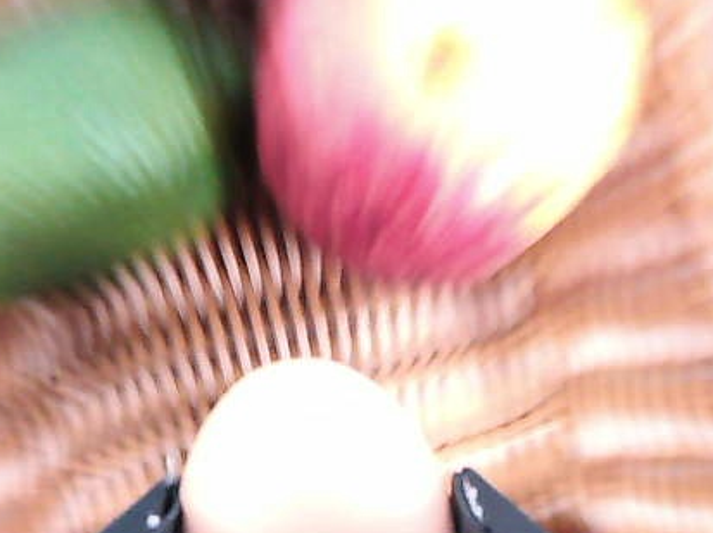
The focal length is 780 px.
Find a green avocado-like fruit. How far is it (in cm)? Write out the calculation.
Pixel: (52, 154)
Opposite edges: (15, 27), (108, 265)
Apparent size = sqrt((108 - 15)^2 + (265 - 27)^2) = 256 px
True size ≈ 5.1 cm
Depth = focal length * true size / apparent size = 780 * 5.1 / 256 = 15.5 cm
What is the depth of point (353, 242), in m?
0.16
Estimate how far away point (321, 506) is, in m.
0.10
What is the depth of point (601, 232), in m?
0.18
